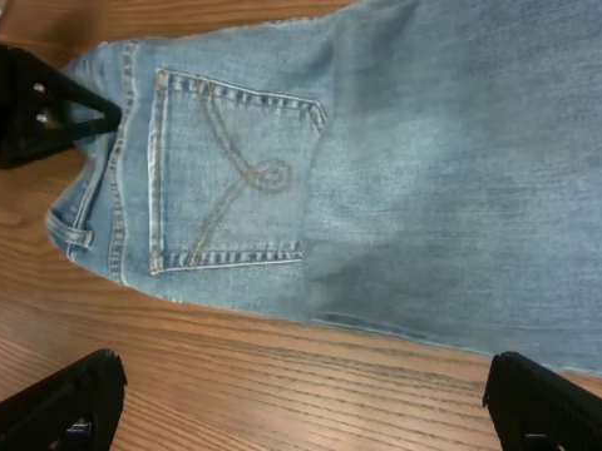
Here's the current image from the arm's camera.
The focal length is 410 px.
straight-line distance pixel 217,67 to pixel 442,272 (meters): 0.21
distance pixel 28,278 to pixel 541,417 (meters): 0.43
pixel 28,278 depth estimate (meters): 0.38
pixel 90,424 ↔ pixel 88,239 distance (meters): 0.29
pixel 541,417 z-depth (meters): 0.07
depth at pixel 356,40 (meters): 0.26
